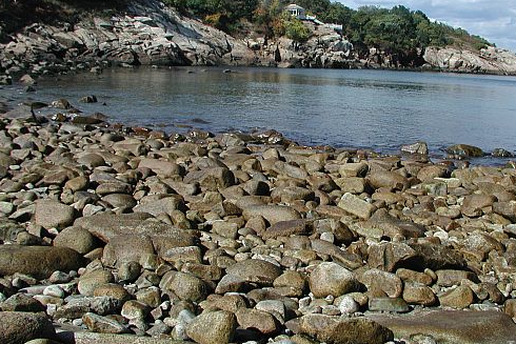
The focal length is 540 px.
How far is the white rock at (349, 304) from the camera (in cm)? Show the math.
Opposite edges: (337, 306), (358, 306)
Physical size ≈ 26.9 cm
Size in pixels = 358 - 337 = 21 px
Depth = focal length * physical size / size in pixels = 540 * 26.9 / 21 = 691.7 cm
